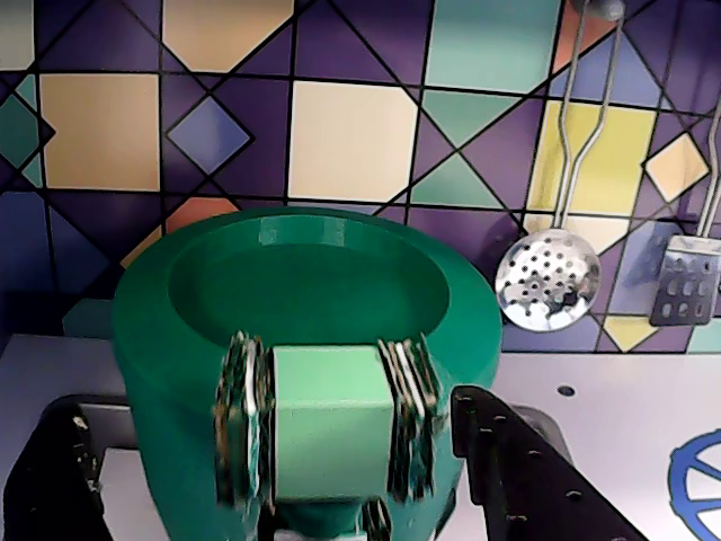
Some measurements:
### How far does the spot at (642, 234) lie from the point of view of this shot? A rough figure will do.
about 373 mm

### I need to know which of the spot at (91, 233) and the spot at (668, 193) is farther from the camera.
the spot at (668, 193)

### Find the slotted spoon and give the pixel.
(549, 281)

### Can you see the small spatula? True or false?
true

